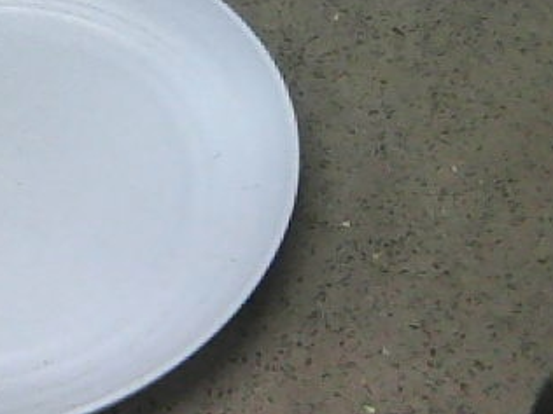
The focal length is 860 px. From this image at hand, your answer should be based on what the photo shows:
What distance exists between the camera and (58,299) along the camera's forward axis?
0.282 m

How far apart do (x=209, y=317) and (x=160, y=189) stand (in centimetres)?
6.7

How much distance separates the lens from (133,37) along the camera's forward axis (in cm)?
35.0

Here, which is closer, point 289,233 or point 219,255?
point 219,255

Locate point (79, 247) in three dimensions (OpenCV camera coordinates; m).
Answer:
(-0.069, 0.014, 0.296)

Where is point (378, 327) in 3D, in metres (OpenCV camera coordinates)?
(0.035, 0.041, 0.295)

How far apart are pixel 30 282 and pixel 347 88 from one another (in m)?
0.155

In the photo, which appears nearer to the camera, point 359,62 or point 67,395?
point 67,395

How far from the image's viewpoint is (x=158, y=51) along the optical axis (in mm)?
346

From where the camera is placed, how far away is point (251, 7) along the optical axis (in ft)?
1.266

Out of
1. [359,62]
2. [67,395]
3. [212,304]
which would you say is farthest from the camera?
[359,62]

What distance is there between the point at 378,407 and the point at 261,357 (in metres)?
0.041

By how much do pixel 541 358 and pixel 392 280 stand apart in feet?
0.180

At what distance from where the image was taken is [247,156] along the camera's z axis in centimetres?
31.4

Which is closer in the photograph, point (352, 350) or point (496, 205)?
point (352, 350)

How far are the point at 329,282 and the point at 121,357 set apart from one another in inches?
3.15

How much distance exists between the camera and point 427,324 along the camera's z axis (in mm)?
298

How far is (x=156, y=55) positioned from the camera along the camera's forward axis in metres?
0.346

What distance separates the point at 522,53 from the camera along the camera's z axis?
388 mm

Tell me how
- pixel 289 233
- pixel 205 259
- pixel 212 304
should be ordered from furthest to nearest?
pixel 289 233 → pixel 205 259 → pixel 212 304

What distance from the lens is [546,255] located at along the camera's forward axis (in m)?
0.322

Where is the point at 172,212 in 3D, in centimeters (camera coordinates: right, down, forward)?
(-3.7, 0.2, 30.8)

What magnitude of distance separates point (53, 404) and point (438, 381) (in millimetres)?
124
